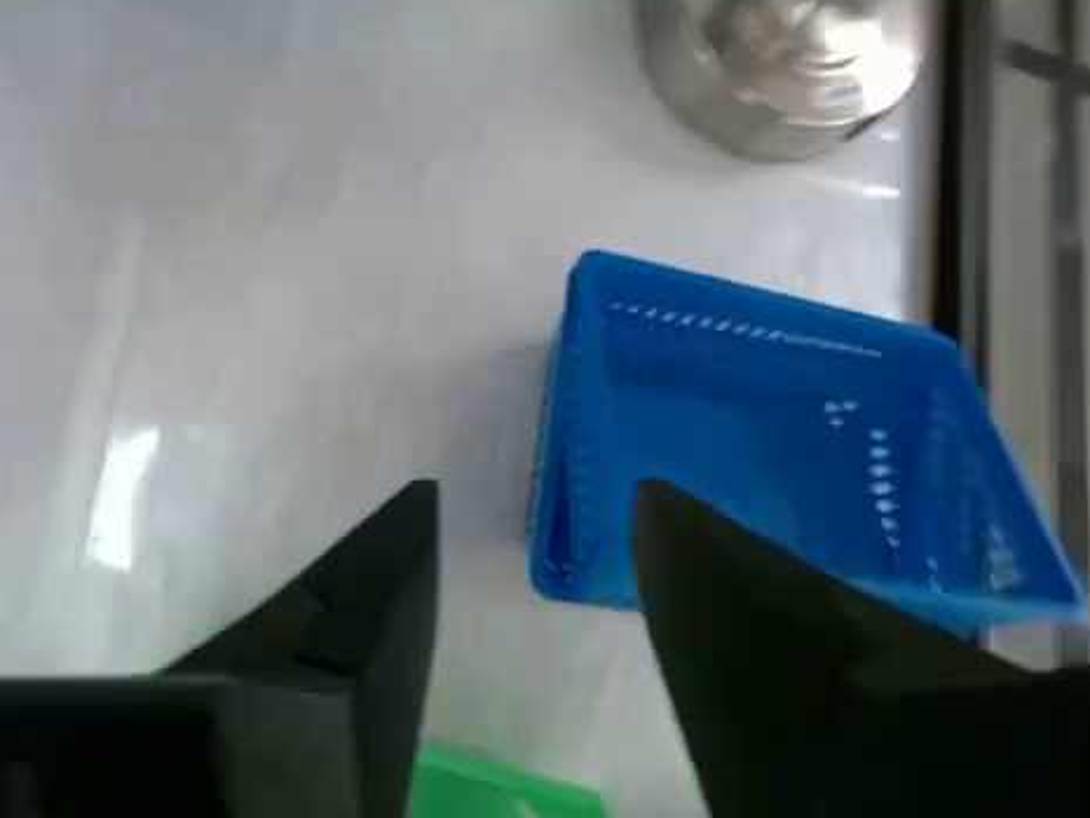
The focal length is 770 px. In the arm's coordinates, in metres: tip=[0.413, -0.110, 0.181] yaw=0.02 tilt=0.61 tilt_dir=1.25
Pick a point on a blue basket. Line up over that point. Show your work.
Blue basket: at (798, 406)
Going straight down, the gripper lands at: (399, 550)
Gap right in the picture ≈ 0.168 m
Gap up in the picture ≈ 0.062 m
Picture right, in the arm's axes = (cos(yaw), sin(yaw)) = (cos(0.02), sin(0.02)) = (1.000, 0.020)
Picture up, in the arm's axes = (-sin(yaw), cos(yaw)) = (-0.020, 1.000)
Move = gap right * picture right + gap up * picture up = 0.168 * (1.000, 0.020) + 0.062 * (-0.020, 1.000) = (0.167, 0.065) m
Goal = tip + move = (0.413, -0.110) + (0.167, 0.065) = (0.580, -0.045) m
Distance to move = sqrt(0.167^2 + 0.065^2) = 0.179 m
Lined up before moving (within 0.02 m)? 0.179 >= 0.02, so no
